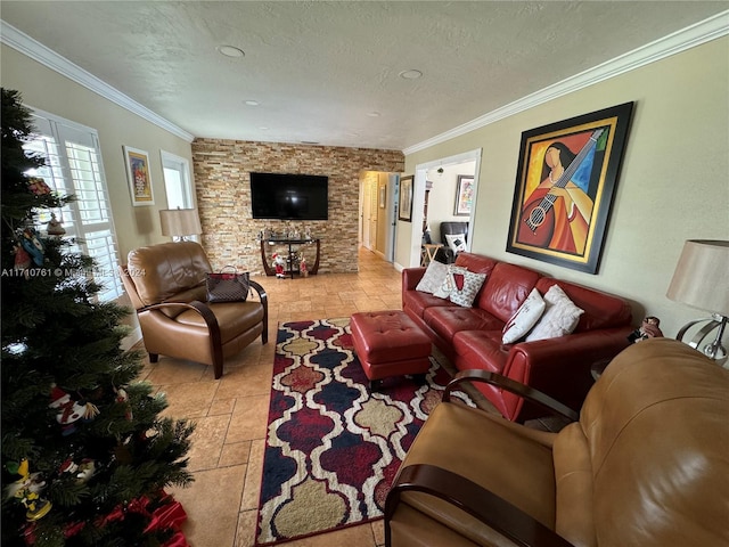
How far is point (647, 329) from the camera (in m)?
1.601
